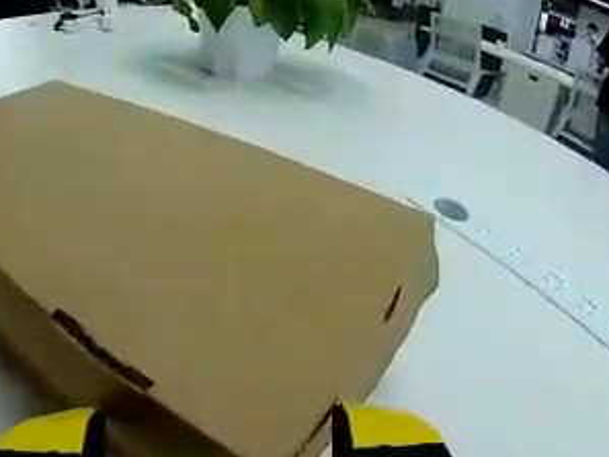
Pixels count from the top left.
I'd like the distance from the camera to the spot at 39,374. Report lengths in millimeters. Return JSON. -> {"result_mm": 142}
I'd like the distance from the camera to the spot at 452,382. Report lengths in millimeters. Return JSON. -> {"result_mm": 239}
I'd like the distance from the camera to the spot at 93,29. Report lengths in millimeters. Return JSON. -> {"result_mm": 995}
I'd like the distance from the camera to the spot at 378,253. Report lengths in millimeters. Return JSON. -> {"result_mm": 164}
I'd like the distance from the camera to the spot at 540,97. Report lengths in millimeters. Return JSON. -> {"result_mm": 2527}
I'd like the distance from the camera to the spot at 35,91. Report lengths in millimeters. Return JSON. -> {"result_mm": 256}
